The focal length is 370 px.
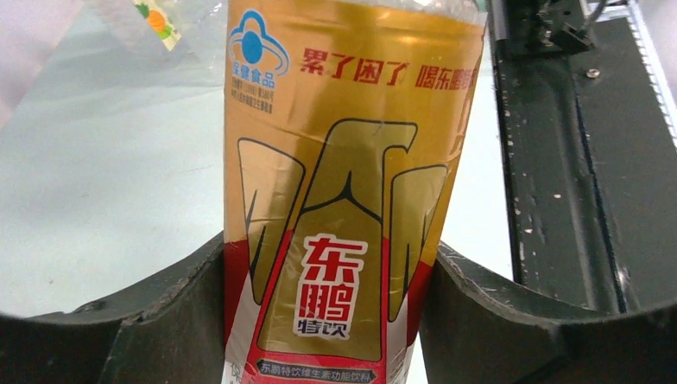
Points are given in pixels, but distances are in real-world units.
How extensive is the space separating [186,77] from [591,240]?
491 millimetres

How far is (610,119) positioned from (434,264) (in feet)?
1.000

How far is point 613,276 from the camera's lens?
0.851 ft

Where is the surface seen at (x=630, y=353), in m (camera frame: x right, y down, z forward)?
(0.025, 0.014, 0.032)

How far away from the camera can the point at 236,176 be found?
8.8 centimetres

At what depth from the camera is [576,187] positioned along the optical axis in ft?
0.968

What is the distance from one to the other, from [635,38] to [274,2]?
1.361 feet

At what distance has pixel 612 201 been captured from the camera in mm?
281

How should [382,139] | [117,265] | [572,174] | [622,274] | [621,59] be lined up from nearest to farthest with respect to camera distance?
1. [382,139]
2. [622,274]
3. [572,174]
4. [621,59]
5. [117,265]

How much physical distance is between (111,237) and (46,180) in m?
0.167

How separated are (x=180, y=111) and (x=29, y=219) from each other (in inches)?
8.85

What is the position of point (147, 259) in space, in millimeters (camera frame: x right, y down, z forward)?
(-193, 68, 371)

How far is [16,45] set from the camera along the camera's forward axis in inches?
23.97

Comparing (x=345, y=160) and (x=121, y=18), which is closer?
(x=345, y=160)

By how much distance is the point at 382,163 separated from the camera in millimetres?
78

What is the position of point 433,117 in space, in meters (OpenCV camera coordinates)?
(0.020, -0.016, 0.077)

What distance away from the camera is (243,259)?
0.309ft

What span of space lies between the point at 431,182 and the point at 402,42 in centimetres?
3.3

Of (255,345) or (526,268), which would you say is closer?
(255,345)

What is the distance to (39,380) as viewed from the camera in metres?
0.037

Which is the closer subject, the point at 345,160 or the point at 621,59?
the point at 345,160

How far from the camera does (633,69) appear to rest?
0.330 m

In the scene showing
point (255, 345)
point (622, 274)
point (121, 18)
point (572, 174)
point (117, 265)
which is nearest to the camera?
point (255, 345)
